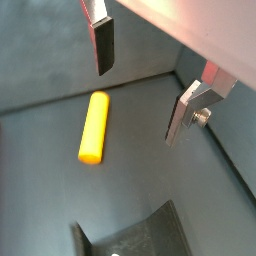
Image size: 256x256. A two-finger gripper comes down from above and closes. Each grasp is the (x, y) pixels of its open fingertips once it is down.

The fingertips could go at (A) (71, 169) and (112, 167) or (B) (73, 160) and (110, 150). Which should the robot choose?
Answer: B

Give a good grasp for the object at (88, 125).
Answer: [[80, 127], [112, 129]]

